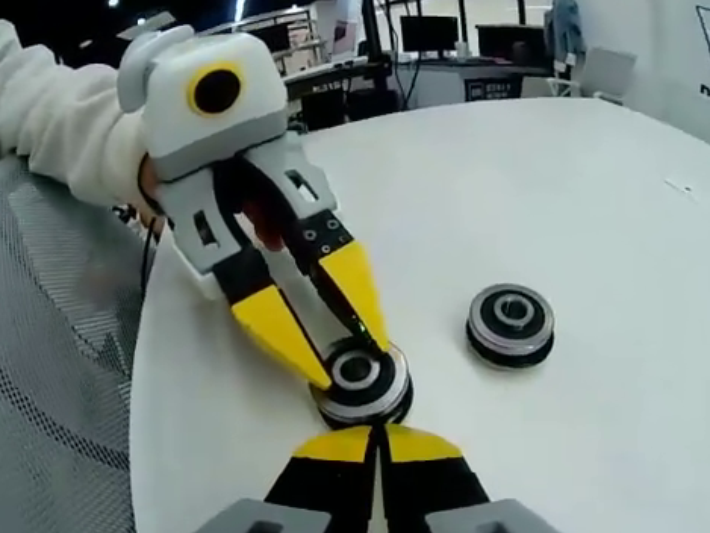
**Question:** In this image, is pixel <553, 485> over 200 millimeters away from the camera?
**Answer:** no

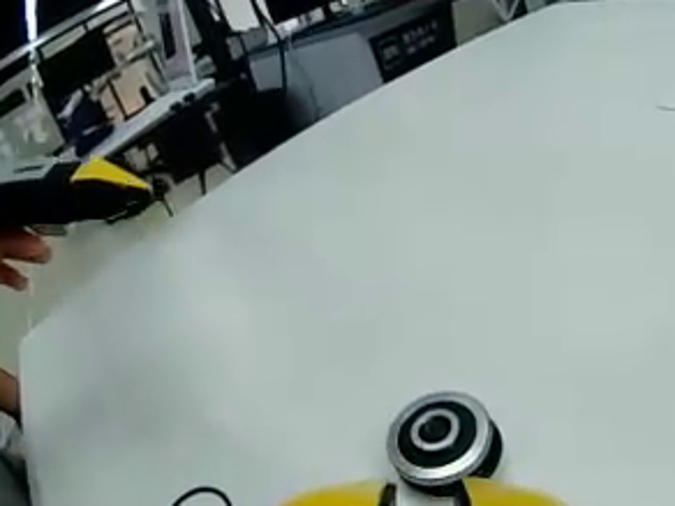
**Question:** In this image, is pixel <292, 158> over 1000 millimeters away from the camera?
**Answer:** no

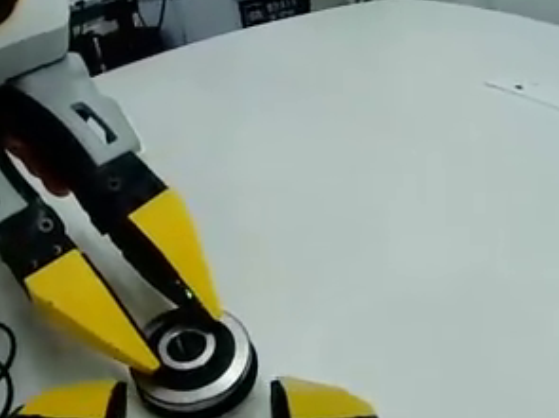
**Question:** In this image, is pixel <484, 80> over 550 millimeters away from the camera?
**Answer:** no

